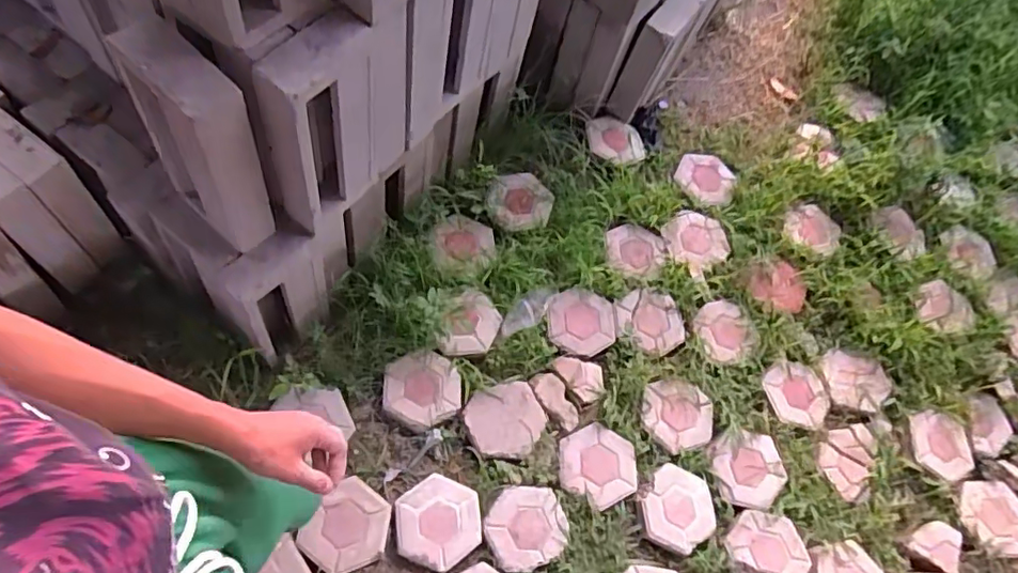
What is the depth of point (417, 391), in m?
1.524
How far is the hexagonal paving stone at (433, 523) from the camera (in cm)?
142.9
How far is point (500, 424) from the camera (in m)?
1.525
